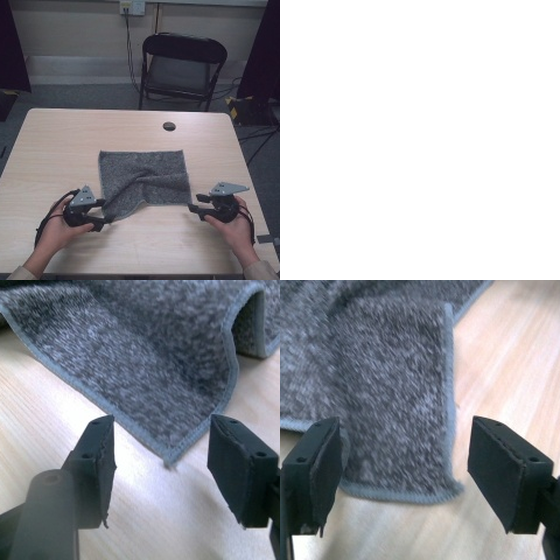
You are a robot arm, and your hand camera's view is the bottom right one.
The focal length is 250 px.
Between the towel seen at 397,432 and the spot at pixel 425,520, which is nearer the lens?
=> The spot at pixel 425,520
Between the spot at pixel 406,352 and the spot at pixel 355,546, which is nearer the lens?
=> The spot at pixel 355,546
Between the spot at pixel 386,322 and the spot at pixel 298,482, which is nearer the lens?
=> The spot at pixel 298,482
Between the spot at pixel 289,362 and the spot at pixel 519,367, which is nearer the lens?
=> The spot at pixel 289,362
